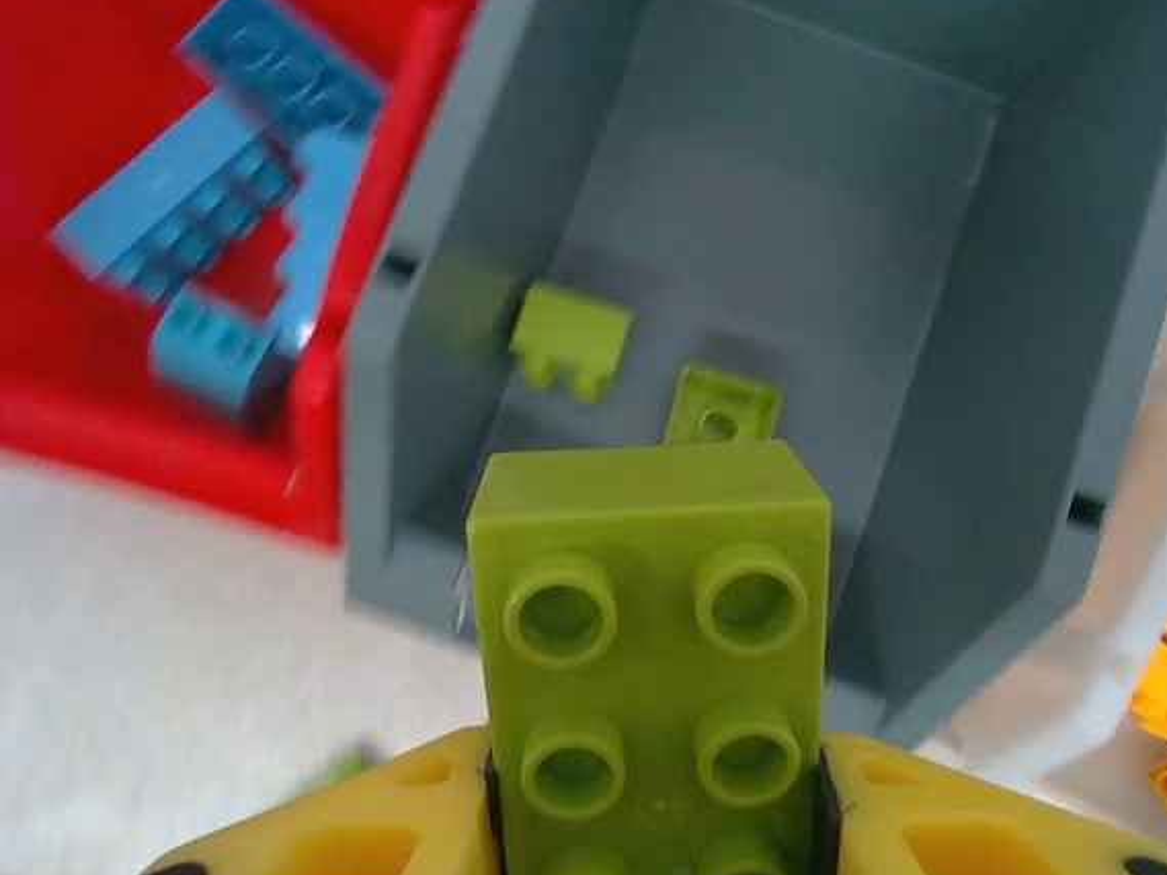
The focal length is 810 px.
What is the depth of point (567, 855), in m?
0.08
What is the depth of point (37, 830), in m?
0.25
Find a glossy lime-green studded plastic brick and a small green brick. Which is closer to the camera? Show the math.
Glossy lime-green studded plastic brick: at (649, 580), depth ≈ 7.1 cm
Small green brick: at (722, 406), depth ≈ 24.8 cm
Compare the depths: 7.1 < 24.8
Answer: glossy lime-green studded plastic brick
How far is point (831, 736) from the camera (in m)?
0.09
